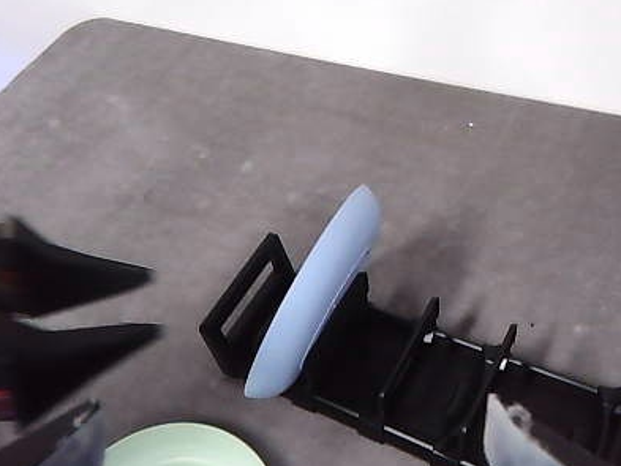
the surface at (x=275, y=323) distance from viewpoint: 49 cm.
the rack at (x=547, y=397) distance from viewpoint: 58 cm.
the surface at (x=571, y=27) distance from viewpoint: 75 cm.
